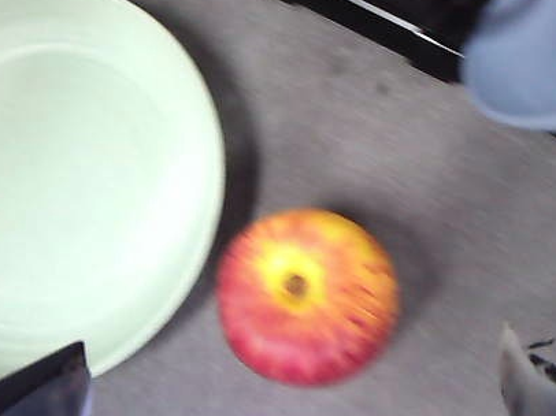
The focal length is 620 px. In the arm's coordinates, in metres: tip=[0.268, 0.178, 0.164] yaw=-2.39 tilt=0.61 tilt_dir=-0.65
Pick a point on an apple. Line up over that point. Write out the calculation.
Apple: pixel (306, 282)
Going straight down, the gripper lands at: (327, 369)
Offset right in the image ≈ -0.008 m
Offset up in the image ≈ 0.032 m
Image right, in the arm's axes = (cos(yaw), sin(yaw)) = (cos(-2.39), sin(-2.39)) = (-0.731, -0.683)
Image up, in the arm's axes = (-sin(yaw), cos(yaw)) = (0.683, -0.731)
Move = offset right × image right + offset up × image up = -0.008 × (-0.731, -0.683) + 0.032 × (0.683, -0.731) = (0.028, -0.018) m
Target = tip + move = (0.268, 0.178) + (0.028, -0.018) = (0.296, 0.160) m
Length of the move = √(0.028² + (-0.018)²) = 0.033 m
Lined up before the move (within 0.02 m)? 0.033 ≥ 0.02, so no
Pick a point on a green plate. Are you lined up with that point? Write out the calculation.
Green plate: pixel (40, 160)
Going straight down, the gripper lands at: (327, 369)
Offset right in the image ≈ -0.150 m
Offset up in the image ≈ 0.106 m
Image right, in the arm's axes = (cos(yaw), sin(yaw)) = (cos(-2.39), sin(-2.39)) = (-0.731, -0.683)
Image up, in the arm's axes = (-sin(yaw), cos(yaw)) = (0.683, -0.731)
Move = offset right × image right + offset up × image up = -0.150 × (-0.731, -0.683) + 0.106 × (0.683, -0.731) = (0.182, 0.025) m
Target = tip + move = (0.268, 0.178) + (0.182, 0.025) = (0.450, 0.203) m
Length of the move = √(0.182² + 0.025²) = 0.184 m
Lined up (within 0.02 m)? 0.184 ≥ 0.02, so no
